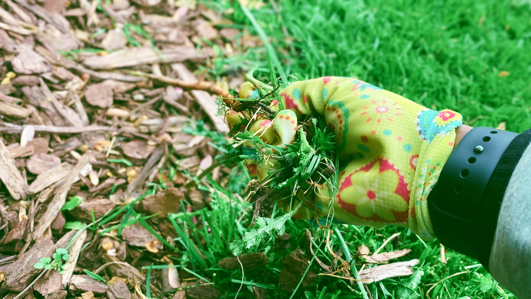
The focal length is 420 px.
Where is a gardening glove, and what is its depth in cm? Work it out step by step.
Position in the image: (369, 150)
Edge pixels: (248, 96), (432, 185)
Span in pixels = √((432 − 248)² + (185 − 96)²) = 204 px
Actual span ≈ 12.6 cm
Distance = focal length × actual span / span in pixels = 420 × 12.6 / 204 = 25.9 cm
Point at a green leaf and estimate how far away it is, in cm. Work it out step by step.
Position in the image: (261, 231)
Edge pixels: (231, 250), (303, 201)
Span in pixels = √((303 − 231)² + (250 − 201)²) = 87 px
Actual span ≈ 5.5 cm
Distance = focal length × actual span / span in pixels = 420 × 5.5 / 87 = 26.6 cm
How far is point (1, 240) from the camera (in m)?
0.321
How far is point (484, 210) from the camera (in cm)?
22.2
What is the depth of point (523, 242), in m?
0.208
